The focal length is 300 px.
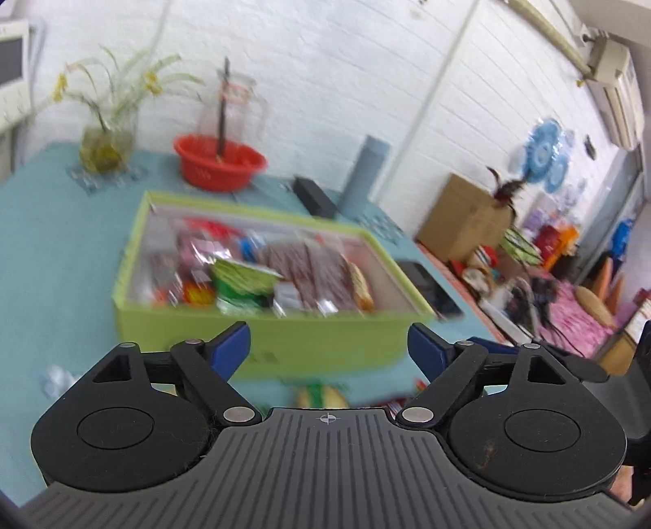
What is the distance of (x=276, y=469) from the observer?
0.04 metres

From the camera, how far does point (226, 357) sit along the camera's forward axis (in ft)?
0.34

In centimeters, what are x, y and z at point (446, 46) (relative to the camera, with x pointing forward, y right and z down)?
(61.2, 29.7, -54.4)

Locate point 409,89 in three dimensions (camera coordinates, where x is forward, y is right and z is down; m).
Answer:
(0.666, 0.196, -0.420)

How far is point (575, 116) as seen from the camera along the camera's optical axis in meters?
0.93

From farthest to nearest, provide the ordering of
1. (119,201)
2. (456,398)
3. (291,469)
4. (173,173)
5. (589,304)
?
(589,304), (173,173), (119,201), (456,398), (291,469)

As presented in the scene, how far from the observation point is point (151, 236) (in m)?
0.26

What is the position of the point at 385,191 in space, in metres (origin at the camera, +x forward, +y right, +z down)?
(0.838, 0.152, -0.182)

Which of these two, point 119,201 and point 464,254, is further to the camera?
point 464,254

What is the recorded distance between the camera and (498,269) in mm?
857

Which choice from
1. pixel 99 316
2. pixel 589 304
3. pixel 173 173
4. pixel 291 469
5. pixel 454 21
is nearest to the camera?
pixel 291 469

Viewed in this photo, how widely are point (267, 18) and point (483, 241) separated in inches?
34.33

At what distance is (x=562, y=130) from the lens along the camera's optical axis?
95.4cm

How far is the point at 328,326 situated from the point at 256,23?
0.58 m

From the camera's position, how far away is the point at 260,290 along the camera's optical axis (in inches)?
9.25

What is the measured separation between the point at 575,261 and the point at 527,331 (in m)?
1.31

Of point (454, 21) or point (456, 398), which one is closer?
point (456, 398)

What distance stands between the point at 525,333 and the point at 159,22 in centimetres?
110.2

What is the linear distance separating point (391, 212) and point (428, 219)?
0.471 ft

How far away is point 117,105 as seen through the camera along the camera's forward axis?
370 mm

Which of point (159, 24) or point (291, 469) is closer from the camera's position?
point (291, 469)

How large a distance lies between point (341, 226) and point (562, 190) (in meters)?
1.49

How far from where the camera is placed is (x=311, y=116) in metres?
0.63
